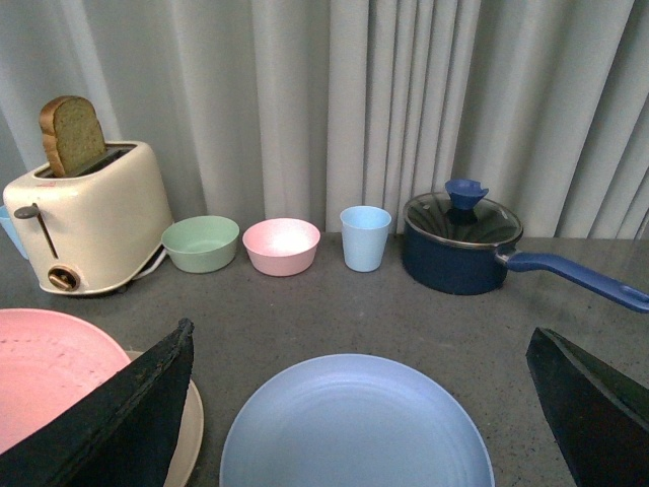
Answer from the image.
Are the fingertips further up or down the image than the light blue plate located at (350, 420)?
up

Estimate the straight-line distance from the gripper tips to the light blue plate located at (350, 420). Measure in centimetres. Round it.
32 centimetres

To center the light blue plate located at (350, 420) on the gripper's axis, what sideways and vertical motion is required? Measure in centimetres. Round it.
2 centimetres right, 27 centimetres down

